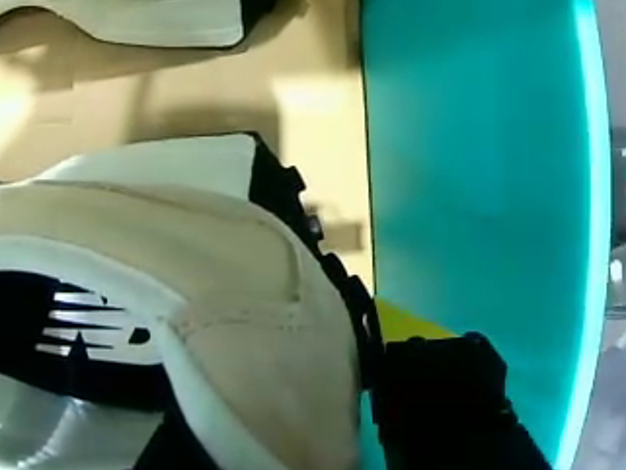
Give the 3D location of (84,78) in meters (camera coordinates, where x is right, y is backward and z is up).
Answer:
(-0.108, -0.161, 0.065)

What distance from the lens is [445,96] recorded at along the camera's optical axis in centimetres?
13.0

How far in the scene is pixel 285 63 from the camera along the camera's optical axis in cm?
18.3

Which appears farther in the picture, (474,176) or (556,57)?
(474,176)

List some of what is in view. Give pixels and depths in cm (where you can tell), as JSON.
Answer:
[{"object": "shoe", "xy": [102, 328]}, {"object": "teal wall", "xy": [490, 34], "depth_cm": 10.2}]

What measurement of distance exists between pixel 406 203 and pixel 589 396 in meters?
0.106

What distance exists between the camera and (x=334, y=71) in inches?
7.45

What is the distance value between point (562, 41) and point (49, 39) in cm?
20.7

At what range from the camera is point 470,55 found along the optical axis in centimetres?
11.3

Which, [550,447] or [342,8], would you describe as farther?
[342,8]

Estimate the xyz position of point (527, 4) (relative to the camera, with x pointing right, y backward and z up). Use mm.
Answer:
(56, -84, 58)

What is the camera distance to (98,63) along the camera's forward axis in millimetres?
161

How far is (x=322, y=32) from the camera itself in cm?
18.4

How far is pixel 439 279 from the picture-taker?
0.496 ft

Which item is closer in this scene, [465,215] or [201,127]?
[465,215]

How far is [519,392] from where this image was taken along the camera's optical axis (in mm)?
110

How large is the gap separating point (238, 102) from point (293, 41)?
0.130 ft
